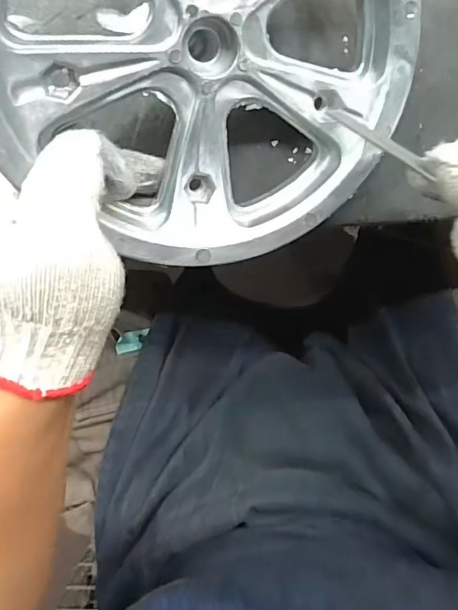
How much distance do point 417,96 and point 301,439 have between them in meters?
0.280

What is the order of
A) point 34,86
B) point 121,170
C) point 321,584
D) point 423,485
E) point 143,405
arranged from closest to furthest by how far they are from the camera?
point 34,86 → point 121,170 → point 321,584 → point 423,485 → point 143,405

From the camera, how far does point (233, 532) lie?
392mm

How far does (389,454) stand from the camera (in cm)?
39.7

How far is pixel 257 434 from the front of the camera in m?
0.417

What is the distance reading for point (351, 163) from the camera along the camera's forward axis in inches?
10.42

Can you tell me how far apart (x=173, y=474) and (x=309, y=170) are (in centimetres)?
26.2

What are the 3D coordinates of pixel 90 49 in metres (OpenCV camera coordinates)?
(-0.062, -0.115, 0.205)

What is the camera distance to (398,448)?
398mm

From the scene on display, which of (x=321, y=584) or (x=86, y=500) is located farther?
(x=86, y=500)

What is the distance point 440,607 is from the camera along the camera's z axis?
10.98 inches

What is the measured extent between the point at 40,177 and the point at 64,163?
0.012 metres

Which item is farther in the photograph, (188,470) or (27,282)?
(188,470)

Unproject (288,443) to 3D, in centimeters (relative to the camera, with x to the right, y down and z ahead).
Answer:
(4.9, 10.9, 41.5)

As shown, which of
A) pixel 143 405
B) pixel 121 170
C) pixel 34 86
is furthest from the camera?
pixel 143 405

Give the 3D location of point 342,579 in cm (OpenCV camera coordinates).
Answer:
(6.4, 14.8, 29.3)

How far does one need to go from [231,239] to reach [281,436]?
212 millimetres

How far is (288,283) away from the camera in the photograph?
825 mm

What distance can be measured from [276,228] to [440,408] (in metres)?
0.236

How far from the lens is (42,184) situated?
7.99 inches

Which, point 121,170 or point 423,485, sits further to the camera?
point 423,485

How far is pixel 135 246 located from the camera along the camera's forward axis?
243 mm

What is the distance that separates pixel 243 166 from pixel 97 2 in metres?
0.133
